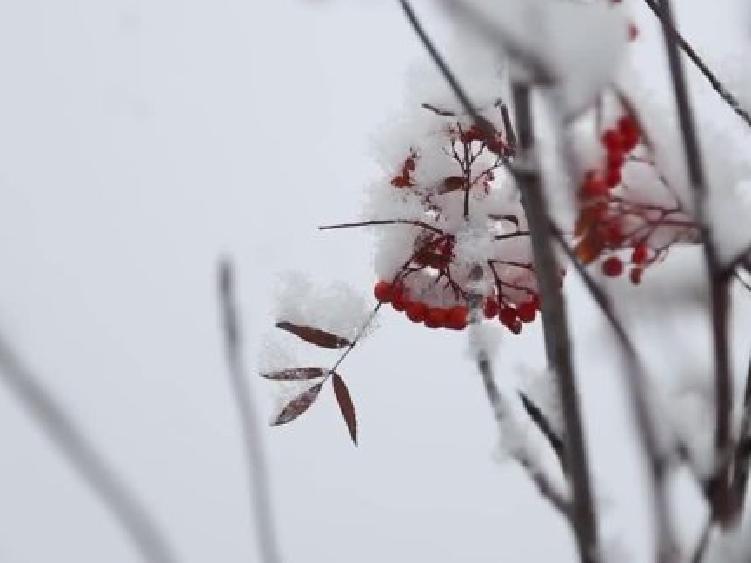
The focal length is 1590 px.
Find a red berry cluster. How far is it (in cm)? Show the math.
Pixel: (623, 212)
Edge pixels: (618, 120), (633, 282)
Size in pixels = √((633 - 618)² + (282 - 120)²) = 163 px
Actual size ≈ 7.2 cm
Depth = focal length × actual size / size in pixels = 1590 × 7.2 / 163 = 70.2 cm
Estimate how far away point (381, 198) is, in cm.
96.9
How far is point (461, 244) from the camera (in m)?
0.94
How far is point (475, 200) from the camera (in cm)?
97.2
